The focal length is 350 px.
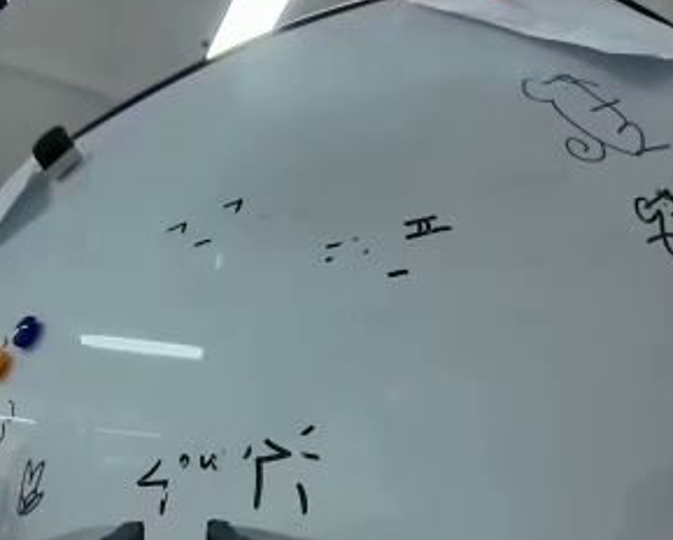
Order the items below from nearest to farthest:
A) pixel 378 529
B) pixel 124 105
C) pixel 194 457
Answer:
pixel 378 529 → pixel 194 457 → pixel 124 105

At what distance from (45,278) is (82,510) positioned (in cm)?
22.6

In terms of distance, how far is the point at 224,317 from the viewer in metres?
0.189

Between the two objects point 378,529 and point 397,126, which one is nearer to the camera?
point 378,529

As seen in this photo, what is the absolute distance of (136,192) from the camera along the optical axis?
291 mm

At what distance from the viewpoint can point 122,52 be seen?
1.921m

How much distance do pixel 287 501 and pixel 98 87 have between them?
9.156 ft

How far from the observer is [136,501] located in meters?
0.126

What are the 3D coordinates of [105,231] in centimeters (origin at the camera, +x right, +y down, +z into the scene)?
(-19.5, -4.3, 26.6)

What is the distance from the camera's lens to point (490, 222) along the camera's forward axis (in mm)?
204

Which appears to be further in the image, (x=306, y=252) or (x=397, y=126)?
(x=397, y=126)

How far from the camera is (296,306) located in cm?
18.7

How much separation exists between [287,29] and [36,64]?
246.5 cm

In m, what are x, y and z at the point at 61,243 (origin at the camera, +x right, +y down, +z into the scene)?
(-0.258, -0.039, 0.274)

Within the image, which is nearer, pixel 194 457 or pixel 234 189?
pixel 194 457

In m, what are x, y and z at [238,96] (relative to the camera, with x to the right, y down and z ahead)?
(-0.089, -0.185, 0.357)

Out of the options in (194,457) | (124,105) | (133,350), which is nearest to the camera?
(194,457)

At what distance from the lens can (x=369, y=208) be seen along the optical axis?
22.3 centimetres

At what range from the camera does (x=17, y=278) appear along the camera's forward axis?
0.854 feet

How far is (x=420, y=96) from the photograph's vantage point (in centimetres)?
28.9

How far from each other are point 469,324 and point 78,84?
279.9 centimetres

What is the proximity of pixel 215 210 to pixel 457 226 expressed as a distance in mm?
156

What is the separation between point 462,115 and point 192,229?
8.22 inches
